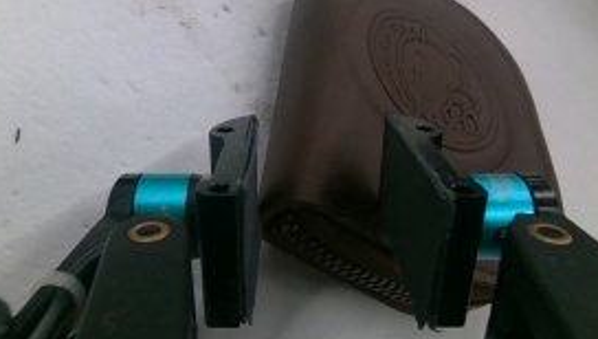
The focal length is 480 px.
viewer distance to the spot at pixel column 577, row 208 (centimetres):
20.0
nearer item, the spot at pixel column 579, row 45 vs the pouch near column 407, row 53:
pouch near column 407, row 53
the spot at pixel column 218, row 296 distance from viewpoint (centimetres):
7.8
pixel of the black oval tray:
No black oval tray visible.
